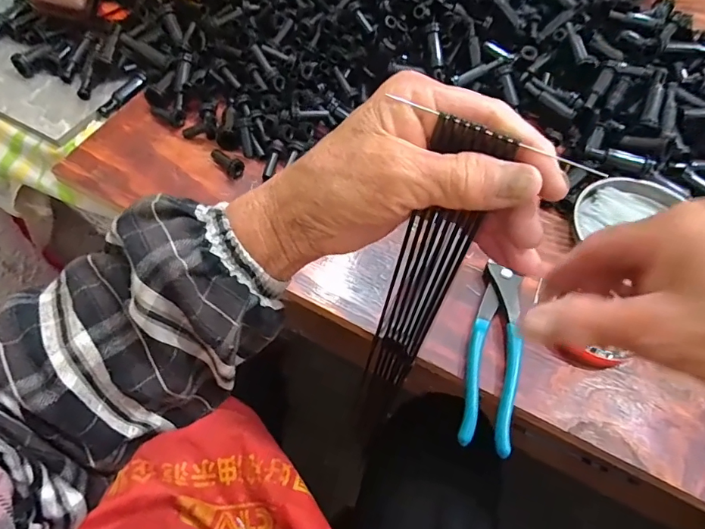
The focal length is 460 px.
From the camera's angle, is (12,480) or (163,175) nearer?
(12,480)

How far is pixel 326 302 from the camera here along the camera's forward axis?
0.41 metres

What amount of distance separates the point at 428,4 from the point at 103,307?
0.47 m

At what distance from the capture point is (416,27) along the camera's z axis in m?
0.51

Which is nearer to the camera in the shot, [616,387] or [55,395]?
[55,395]

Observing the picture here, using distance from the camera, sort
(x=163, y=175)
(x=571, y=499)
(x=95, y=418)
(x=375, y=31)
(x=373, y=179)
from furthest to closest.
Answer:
(x=571, y=499) → (x=375, y=31) → (x=163, y=175) → (x=95, y=418) → (x=373, y=179)

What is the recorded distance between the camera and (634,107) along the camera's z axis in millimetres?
528

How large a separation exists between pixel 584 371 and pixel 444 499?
0.20 meters

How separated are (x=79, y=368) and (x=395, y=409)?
1.229 ft

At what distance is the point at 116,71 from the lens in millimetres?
511

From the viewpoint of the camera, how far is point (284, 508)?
437 millimetres

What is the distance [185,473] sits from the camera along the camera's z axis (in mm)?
490

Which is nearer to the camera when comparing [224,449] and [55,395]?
[55,395]

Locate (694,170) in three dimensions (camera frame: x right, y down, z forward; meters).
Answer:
(0.358, -0.098, 0.506)

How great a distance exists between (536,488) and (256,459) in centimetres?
95.8

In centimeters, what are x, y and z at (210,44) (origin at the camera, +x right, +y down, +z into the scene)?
(-16.2, -25.1, 52.3)

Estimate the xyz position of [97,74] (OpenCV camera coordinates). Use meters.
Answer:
(-0.285, -0.211, 0.505)

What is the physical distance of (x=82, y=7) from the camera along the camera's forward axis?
509 mm

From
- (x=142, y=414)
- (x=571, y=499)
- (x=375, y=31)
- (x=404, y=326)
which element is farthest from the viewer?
(x=571, y=499)

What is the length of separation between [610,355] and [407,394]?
0.21 metres

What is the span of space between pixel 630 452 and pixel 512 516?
3.181 ft

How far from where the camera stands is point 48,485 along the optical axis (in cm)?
21.2

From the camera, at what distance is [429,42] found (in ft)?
1.68
